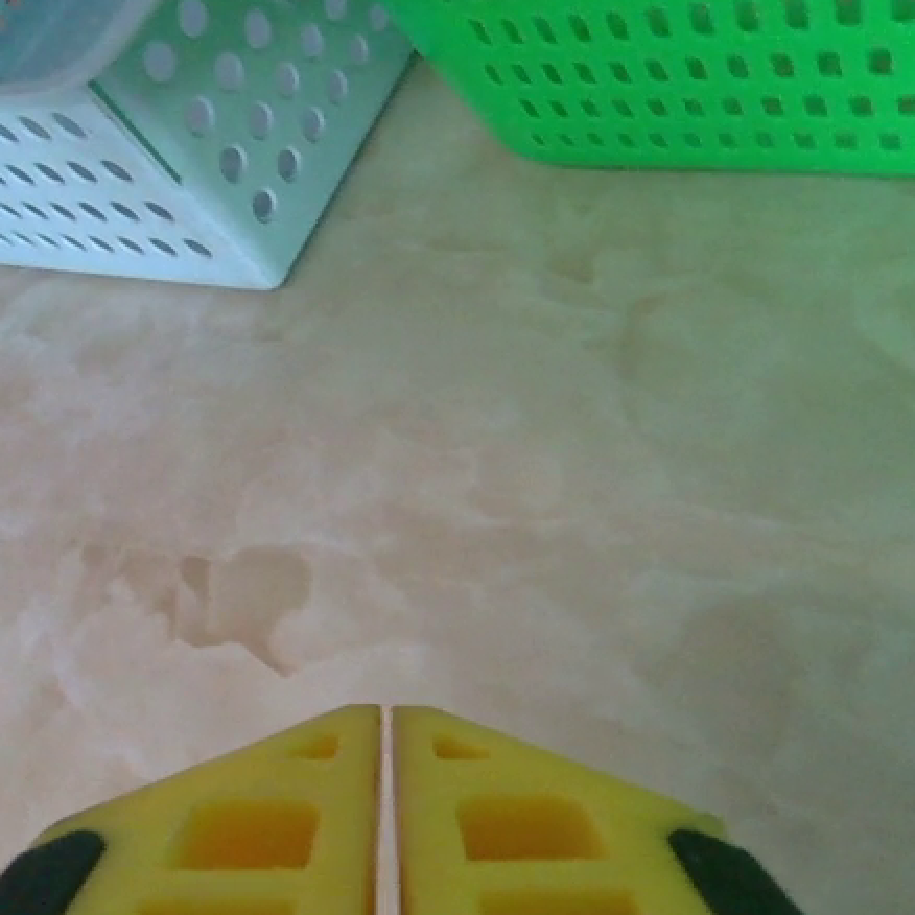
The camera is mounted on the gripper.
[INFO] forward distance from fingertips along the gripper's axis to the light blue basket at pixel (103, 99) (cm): 12.0
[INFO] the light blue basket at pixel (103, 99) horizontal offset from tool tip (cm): left by 6.0
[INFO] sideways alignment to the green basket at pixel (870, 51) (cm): right by 7.6
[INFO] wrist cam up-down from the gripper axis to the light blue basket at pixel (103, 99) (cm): up by 6.2
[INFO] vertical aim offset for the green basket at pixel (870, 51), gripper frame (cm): up by 7.1
